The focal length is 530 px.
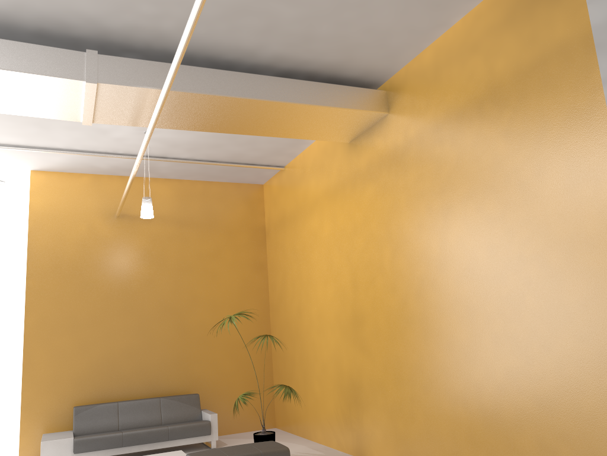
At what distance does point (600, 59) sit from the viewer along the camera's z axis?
12.4ft

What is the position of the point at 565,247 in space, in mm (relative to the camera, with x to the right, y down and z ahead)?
(1997, 147, 4012)

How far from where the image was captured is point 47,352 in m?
8.15

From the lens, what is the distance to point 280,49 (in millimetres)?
5485

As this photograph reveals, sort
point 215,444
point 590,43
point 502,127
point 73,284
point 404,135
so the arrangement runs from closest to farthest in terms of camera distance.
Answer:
1. point 590,43
2. point 502,127
3. point 404,135
4. point 215,444
5. point 73,284

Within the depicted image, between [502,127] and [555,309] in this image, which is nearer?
[555,309]

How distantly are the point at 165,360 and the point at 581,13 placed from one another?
7616 mm

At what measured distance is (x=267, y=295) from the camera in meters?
9.80

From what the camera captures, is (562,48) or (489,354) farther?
(489,354)

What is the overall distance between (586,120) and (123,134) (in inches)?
230

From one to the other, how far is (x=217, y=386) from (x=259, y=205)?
3400mm

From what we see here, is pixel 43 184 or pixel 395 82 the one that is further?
pixel 43 184

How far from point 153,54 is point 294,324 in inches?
194

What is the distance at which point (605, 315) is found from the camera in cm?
370

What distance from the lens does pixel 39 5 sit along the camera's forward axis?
4535 millimetres

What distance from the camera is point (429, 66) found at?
220 inches

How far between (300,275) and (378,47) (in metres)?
4.08

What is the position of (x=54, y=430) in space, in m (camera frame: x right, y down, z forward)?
(-3.77, 3.07, 7.97)

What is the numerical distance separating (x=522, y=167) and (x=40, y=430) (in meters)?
7.63

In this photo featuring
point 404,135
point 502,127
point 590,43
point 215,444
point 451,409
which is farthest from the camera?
point 215,444

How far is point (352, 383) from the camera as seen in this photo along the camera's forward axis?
6.90 metres

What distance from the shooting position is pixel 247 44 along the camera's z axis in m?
5.35

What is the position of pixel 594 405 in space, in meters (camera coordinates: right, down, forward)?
(2.08, 1.27, 3.76)
